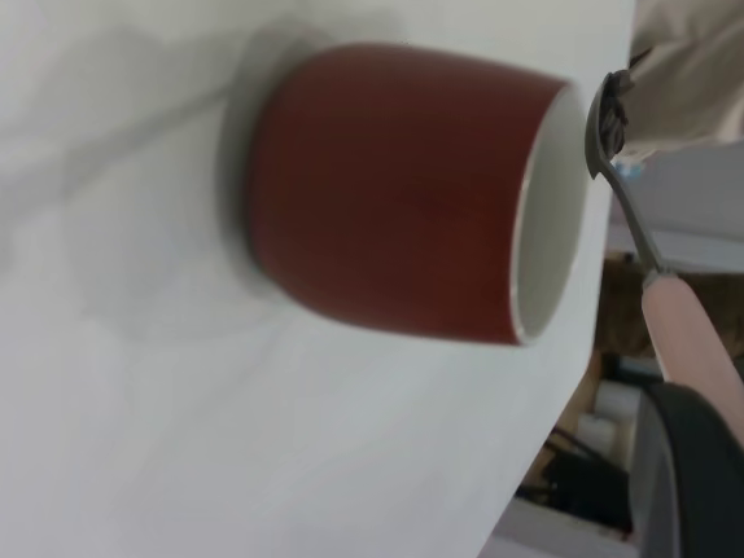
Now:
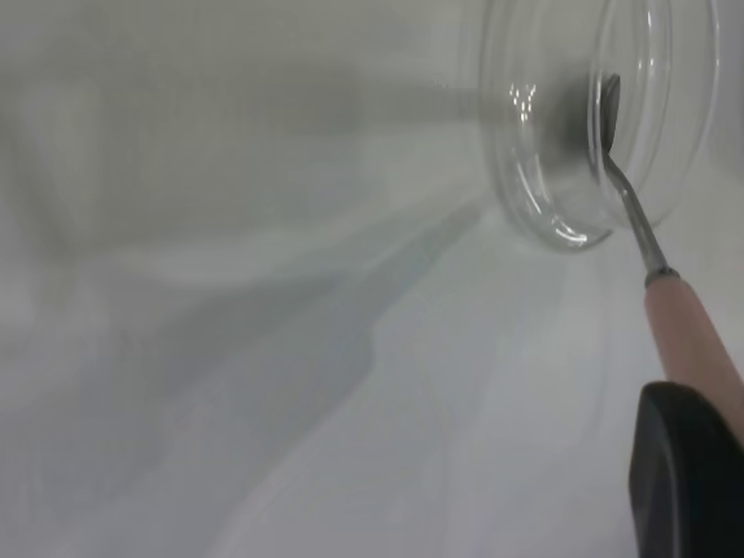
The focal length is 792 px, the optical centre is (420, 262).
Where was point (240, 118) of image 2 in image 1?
out of view
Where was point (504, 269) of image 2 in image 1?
out of view
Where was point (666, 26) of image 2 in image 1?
out of view
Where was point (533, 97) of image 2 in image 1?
out of view
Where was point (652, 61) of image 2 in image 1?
out of view
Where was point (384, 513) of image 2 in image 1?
out of view
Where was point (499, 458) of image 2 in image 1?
out of view
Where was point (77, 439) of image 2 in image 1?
out of view
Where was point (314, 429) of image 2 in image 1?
out of view
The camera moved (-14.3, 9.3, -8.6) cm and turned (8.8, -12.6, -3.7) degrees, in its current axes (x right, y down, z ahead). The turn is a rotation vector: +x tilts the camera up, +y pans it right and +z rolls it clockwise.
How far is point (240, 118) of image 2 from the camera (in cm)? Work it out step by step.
In image 1: out of view, so can't triangulate
Depth by eye: about 13.6 cm
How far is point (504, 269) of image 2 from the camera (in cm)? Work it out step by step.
In image 1: out of view, so can't triangulate
Depth by eye: about 21.1 cm
